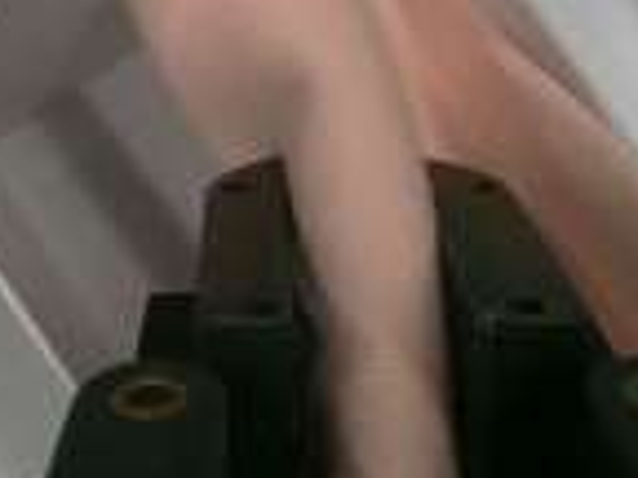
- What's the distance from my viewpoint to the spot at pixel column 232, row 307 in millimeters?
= 71
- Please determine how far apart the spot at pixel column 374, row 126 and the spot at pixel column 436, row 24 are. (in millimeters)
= 15
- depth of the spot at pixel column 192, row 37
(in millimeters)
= 88
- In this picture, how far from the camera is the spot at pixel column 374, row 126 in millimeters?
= 80
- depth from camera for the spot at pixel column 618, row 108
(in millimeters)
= 151
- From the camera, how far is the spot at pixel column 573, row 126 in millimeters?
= 85
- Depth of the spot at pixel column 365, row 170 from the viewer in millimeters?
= 79
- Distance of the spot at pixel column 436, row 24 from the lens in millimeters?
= 89
